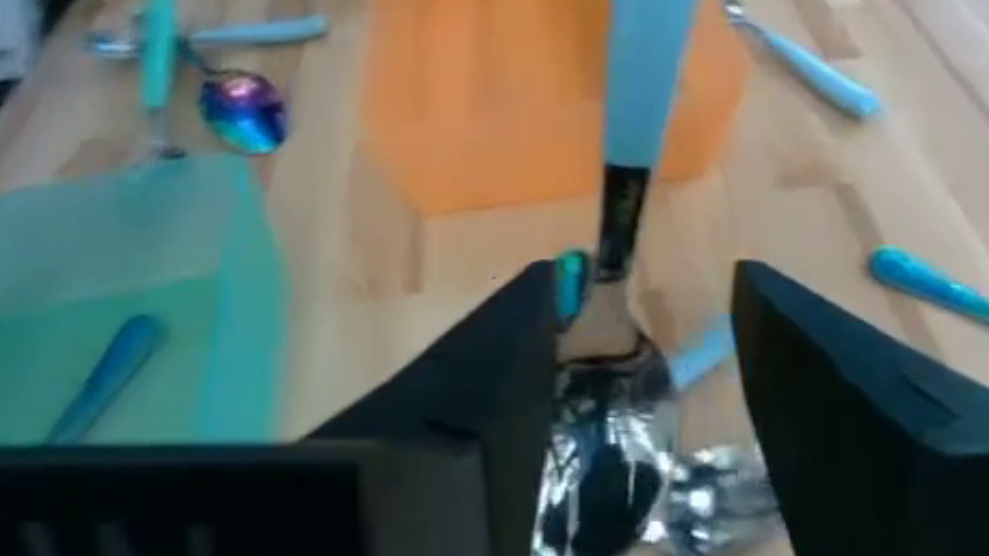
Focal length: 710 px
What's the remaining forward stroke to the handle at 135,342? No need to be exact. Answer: About 7 in
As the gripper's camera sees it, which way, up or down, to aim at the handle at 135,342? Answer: Down
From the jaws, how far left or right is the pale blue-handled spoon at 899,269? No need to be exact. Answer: Right: 5 in
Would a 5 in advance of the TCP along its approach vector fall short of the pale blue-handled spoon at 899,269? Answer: Yes
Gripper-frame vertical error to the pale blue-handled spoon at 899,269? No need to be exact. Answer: Down: 4 in
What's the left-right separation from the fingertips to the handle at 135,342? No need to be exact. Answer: Left: 9 in
